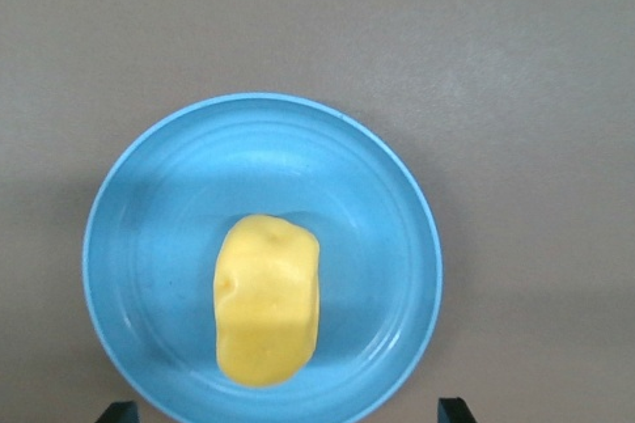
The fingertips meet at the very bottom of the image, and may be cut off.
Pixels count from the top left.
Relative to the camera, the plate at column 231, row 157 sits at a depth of 28.0 cm.
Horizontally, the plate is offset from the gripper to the left.
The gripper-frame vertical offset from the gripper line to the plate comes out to 8.3 cm up.
